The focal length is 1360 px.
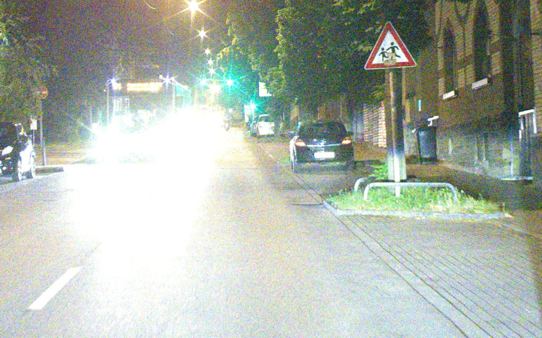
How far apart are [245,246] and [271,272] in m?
2.70

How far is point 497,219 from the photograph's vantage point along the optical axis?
19.2 m

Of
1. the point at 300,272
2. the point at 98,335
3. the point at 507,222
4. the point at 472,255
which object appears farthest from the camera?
the point at 507,222

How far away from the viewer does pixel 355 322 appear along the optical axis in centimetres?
1041

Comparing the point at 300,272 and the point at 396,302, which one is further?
the point at 300,272

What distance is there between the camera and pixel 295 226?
1945 centimetres

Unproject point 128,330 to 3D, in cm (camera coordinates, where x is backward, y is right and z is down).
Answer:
(-997, -104, 117)

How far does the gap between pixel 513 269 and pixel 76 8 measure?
5904 centimetres

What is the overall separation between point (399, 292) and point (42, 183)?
21.8 m

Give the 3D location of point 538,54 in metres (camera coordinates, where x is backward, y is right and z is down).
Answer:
(-28.81, 5.64, -2.41)

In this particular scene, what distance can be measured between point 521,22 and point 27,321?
20112 millimetres

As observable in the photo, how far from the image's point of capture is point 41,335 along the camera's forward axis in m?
9.93

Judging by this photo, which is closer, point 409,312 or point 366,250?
point 409,312

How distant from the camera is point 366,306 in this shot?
11.2 meters

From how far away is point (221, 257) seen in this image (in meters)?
15.1

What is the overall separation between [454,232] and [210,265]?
178 inches

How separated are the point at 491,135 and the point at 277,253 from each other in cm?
1685

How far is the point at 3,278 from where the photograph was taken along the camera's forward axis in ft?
44.3

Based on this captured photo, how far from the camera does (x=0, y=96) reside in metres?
49.5

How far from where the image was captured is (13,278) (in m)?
13.5

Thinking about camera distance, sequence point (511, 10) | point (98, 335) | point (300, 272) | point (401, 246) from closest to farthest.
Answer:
point (98, 335), point (300, 272), point (401, 246), point (511, 10)

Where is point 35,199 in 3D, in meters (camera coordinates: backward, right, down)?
(-26.48, -4.58, 0.60)

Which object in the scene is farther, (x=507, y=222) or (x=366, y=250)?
(x=507, y=222)
